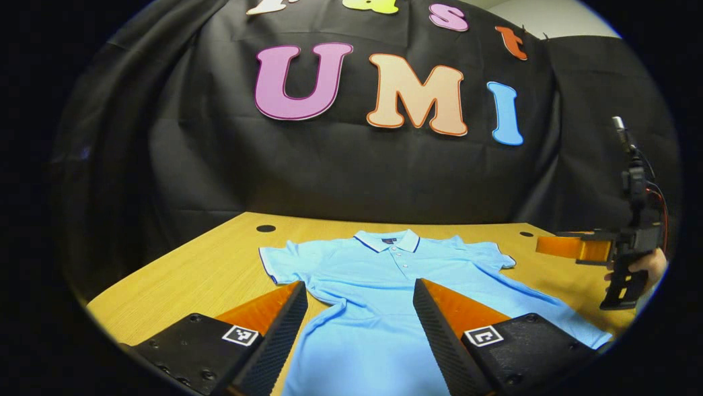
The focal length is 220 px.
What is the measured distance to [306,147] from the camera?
1.962 ft

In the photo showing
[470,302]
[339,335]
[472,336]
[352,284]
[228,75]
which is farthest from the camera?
[228,75]

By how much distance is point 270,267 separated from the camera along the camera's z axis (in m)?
0.336

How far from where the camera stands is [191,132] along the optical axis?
0.556 m

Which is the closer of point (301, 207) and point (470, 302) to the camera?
point (470, 302)

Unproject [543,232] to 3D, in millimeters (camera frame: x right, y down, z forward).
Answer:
(646, 140, 504)

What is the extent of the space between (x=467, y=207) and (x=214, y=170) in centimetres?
83.5

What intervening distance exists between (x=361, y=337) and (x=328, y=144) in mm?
541

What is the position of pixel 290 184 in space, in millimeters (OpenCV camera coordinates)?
(-181, -44, 624)

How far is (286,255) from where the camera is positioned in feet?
1.297

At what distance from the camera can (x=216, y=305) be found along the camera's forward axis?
211mm

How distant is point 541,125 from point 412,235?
72.6 cm

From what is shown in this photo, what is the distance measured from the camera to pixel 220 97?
542 mm

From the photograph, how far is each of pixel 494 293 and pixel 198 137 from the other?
89.7 centimetres

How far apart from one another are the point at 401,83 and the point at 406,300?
2.092ft

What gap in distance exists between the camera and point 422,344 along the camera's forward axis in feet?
0.582

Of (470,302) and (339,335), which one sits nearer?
(470,302)

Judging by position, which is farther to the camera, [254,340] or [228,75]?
[228,75]

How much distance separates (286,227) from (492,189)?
657mm

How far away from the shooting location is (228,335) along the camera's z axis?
0.189 feet

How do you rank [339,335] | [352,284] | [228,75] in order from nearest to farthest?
[339,335] → [352,284] → [228,75]

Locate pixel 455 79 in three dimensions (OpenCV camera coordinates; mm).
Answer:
(341, -449, 551)

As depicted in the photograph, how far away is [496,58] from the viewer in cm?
53.5
